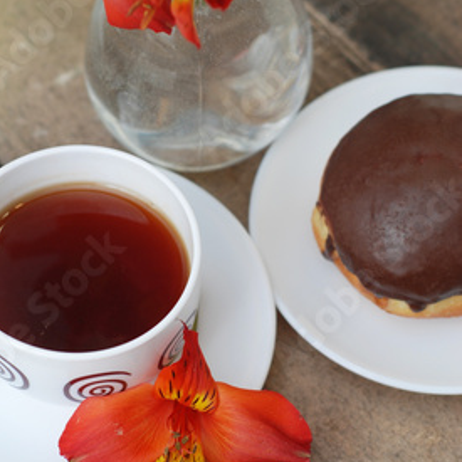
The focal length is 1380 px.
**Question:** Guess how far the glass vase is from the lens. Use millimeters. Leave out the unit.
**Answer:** 530

